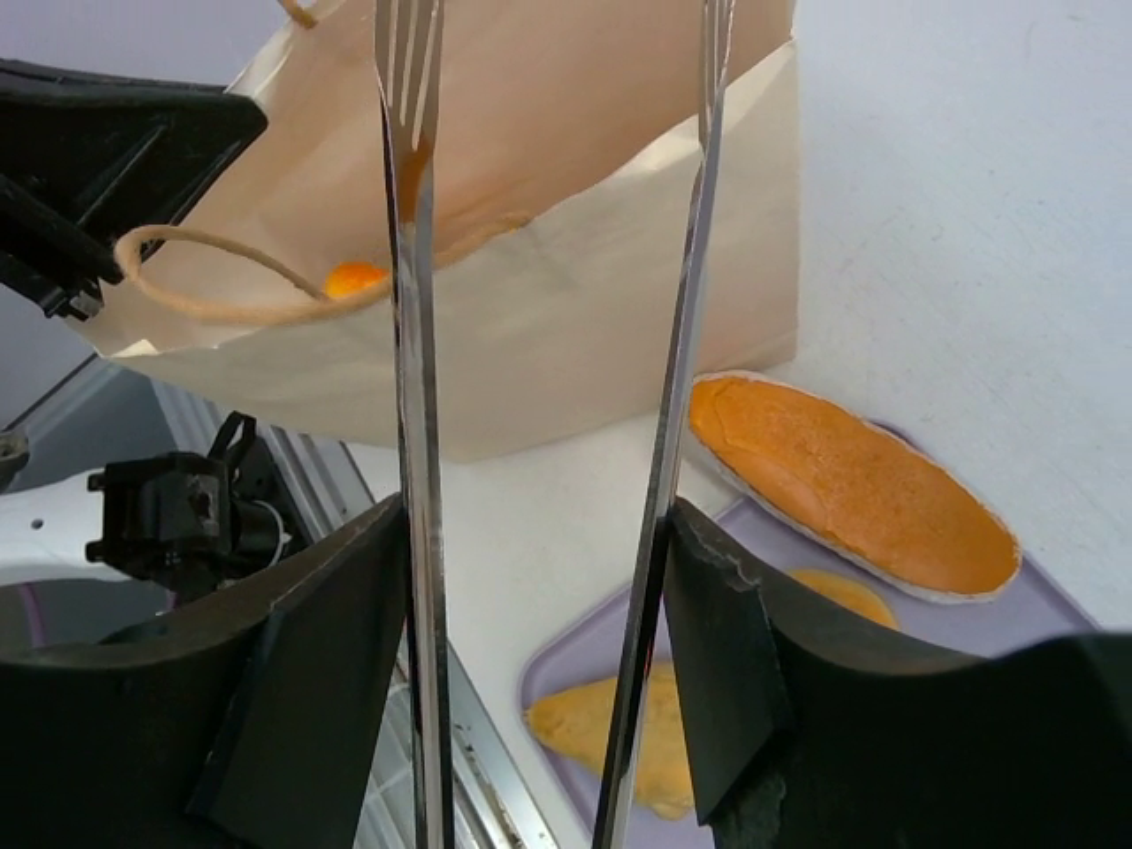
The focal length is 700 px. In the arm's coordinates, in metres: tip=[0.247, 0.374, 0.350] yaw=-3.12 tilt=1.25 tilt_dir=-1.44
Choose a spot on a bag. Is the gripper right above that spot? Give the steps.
Bag: at (568, 149)
Where the gripper would land: (717, 627)
Gap right in the image ≈ -0.043 m
Gap up in the image ≈ 0.239 m
Image right, in the arm's axes = (cos(yaw), sin(yaw)) = (cos(-3.12), sin(-3.12)) = (-1.000, -0.022)
Image up, in the arm's axes = (-sin(yaw), cos(yaw)) = (0.022, -1.000)
Move = gap right × image right + gap up × image up = -0.043 × (-1.000, -0.022) + 0.239 × (0.022, -1.000) = (0.048, -0.238) m
Goal = tip + move = (0.247, 0.374) + (0.048, -0.238) = (0.295, 0.136) m
Length of the move = √(0.048² + (-0.238)²) = 0.243 m
Lined up (within 0.02 m)? 0.243 ≥ 0.02, so no
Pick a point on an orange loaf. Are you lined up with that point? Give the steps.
Orange loaf: at (846, 481)
Where the gripper would land: (717, 627)
Gap right in the image ≈ 0.085 m
Gap up in the image ≈ 0.074 m
Image right, in the arm's axes = (cos(yaw), sin(yaw)) = (cos(-3.12), sin(-3.12)) = (-1.000, -0.022)
Image up, in the arm's axes = (-sin(yaw), cos(yaw)) = (0.022, -1.000)
Move = gap right × image right + gap up × image up = 0.085 × (-1.000, -0.022) + 0.074 × (0.022, -1.000) = (-0.083, -0.076) m
Goal = tip + move = (0.247, 0.374) + (-0.083, -0.076) = (0.164, 0.298) m
Length of the move = √((-0.083)² + (-0.076)²) = 0.113 m
Lined up (within 0.02 m)? 0.113 ≥ 0.02, so no
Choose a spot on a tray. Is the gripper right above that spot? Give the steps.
Tray: at (1032, 611)
Where the gripper would land: (717, 627)
Gap right in the image ≈ 0.178 m
Gap up in the image ≈ 0.005 m
Image right, in the arm's axes = (cos(yaw), sin(yaw)) = (cos(-3.12), sin(-3.12)) = (-1.000, -0.022)
Image up, in the arm's axes = (-sin(yaw), cos(yaw)) = (0.022, -1.000)
Move = gap right × image right + gap up × image up = 0.178 × (-1.000, -0.022) + 0.005 × (0.022, -1.000) = (-0.178, -0.009) m
Goal = tip + move = (0.247, 0.374) + (-0.178, -0.009) = (0.069, 0.365) m
Length of the move = √((-0.178)² + (-0.009)²) = 0.178 m
Lined up (within 0.02 m)? 0.178 ≥ 0.02, so no
